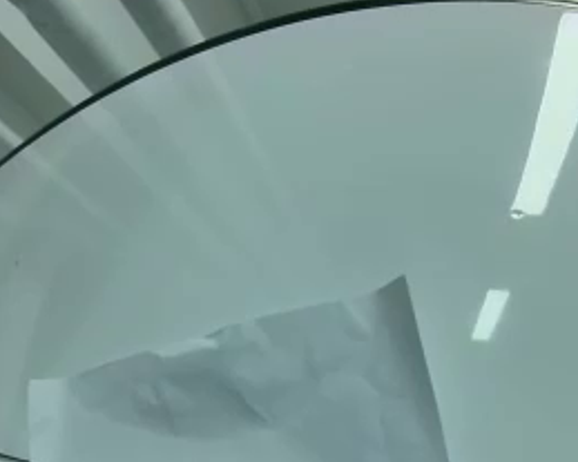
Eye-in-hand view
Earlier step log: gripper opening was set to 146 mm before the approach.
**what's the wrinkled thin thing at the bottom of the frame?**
a crumpled piece of paper

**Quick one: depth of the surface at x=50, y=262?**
Around 10.2in.

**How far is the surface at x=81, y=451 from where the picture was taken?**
5.5in or so.

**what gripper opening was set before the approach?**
The gripper opening was set to 146 mm.

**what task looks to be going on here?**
unclear, maybe handling the paper

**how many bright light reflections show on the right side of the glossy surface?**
two

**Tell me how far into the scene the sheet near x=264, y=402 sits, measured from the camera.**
4.7in or so.

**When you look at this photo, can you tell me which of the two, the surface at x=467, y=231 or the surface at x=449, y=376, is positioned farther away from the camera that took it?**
The surface at x=467, y=231 is deeper.

